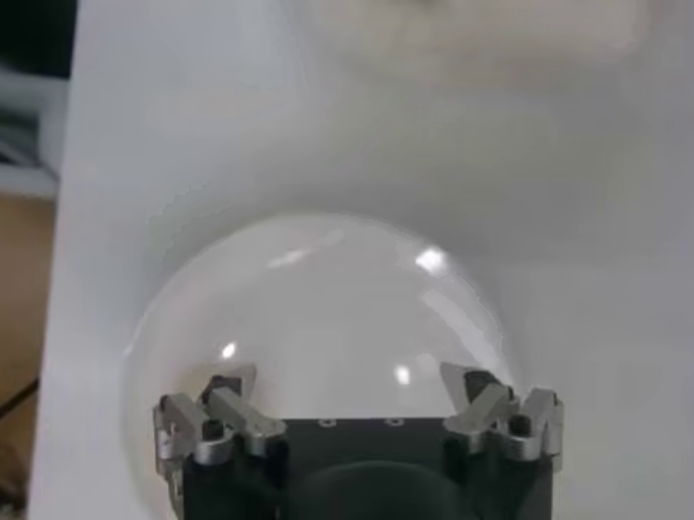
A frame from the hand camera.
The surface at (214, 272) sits 355 millimetres from the camera.
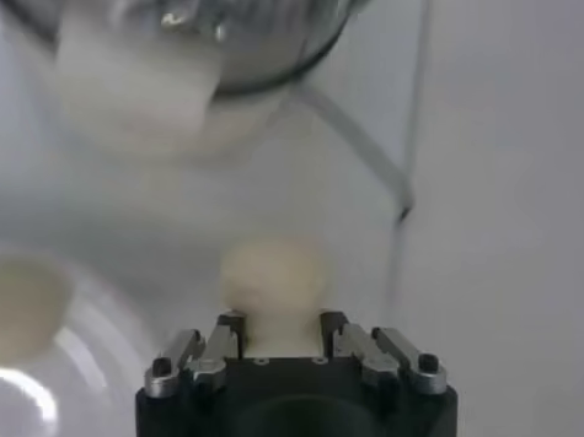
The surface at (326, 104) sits 449 millimetres from the camera.
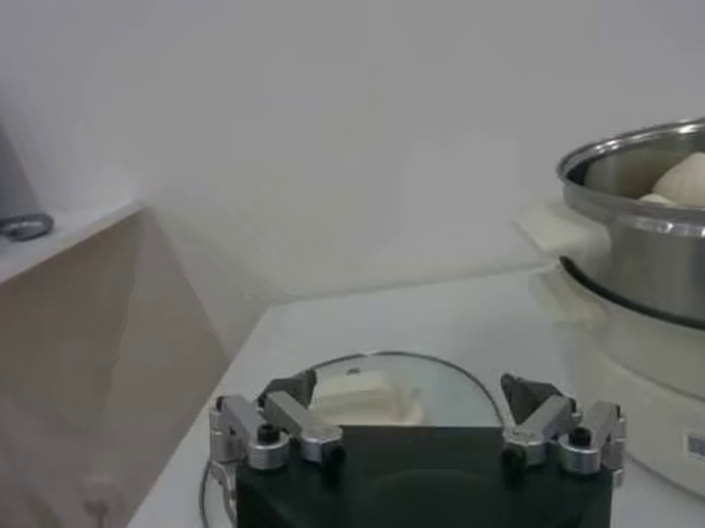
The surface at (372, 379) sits 427 millimetres from the camera.
